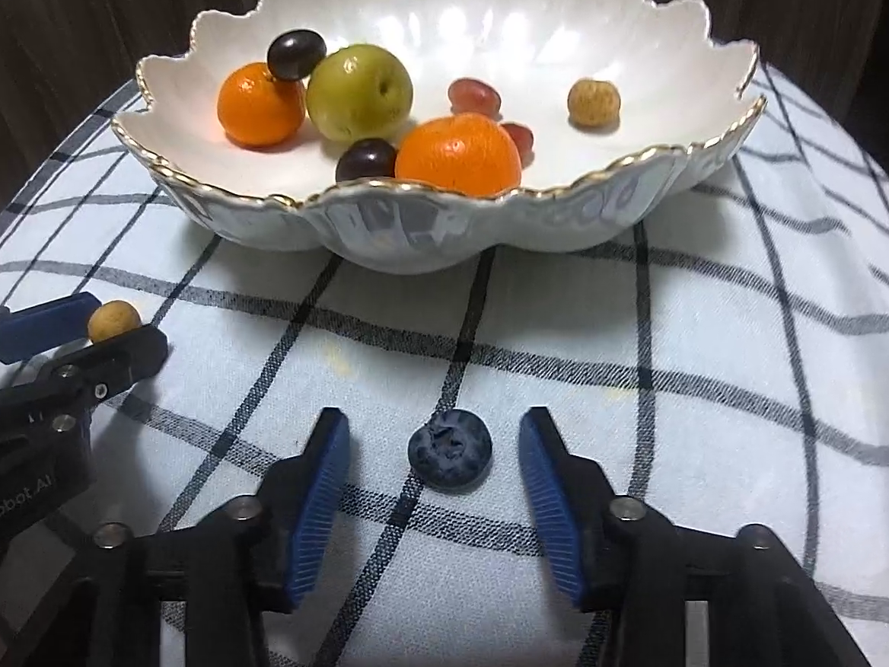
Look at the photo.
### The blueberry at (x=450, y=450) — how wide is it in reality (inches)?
About 0.9in across.

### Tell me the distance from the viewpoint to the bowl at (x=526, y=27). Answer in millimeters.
264mm.

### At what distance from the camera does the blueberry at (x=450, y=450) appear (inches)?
The depth is 4.5in.

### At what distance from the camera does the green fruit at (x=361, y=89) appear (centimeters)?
18.3cm.

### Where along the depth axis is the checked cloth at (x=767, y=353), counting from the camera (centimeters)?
It's 13.1cm away.

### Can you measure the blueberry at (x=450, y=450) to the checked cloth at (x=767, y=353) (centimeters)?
Somewhere around 11.3cm.

